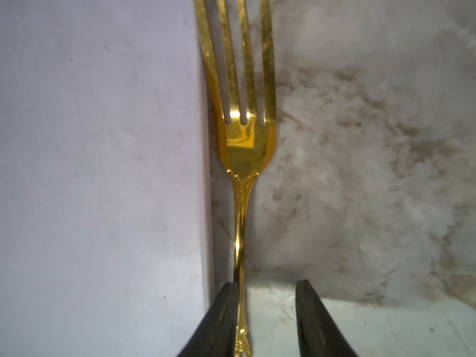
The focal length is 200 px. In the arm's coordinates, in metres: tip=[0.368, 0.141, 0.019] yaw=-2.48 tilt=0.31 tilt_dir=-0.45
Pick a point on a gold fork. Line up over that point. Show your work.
Gold fork: at (245, 142)
Where the gripper would land: (270, 285)
Gap right in the image ≈ -0.011 m
Gap up in the image ≈ 0.066 m
Image right, in the arm's axes = (cos(yaw), sin(yaw)) = (cos(-2.48), sin(-2.48)) = (-0.789, -0.614)
Image up, in the arm's axes = (-sin(yaw), cos(yaw)) = (0.614, -0.789)
Move = gap right · image right + gap up · image up = -0.011 · (-0.789, -0.614) + 0.066 · (0.614, -0.789) = (0.049, -0.045) m
Target = tip + move = (0.368, 0.141) + (0.049, -0.045) = (0.417, 0.096) m
Length of the move = √(0.049² + (-0.045)²) = 0.067 m
Lined up before the move (within 0.02 m)? 0.067 ≥ 0.02, so no
